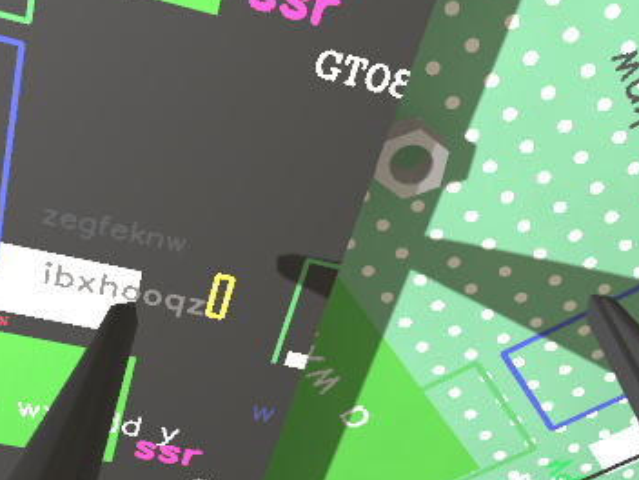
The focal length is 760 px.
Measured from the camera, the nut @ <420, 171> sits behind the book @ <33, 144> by 24 mm.
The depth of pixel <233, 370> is 150 mm.
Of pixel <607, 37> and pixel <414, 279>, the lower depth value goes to pixel <607, 37>.
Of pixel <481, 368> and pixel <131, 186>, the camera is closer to pixel <131, 186>.
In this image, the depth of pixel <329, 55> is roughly 117 mm.
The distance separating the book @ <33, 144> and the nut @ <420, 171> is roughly 70 mm.
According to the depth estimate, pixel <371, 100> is 121 mm from the camera.
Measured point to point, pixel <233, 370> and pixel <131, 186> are 43 mm apart.
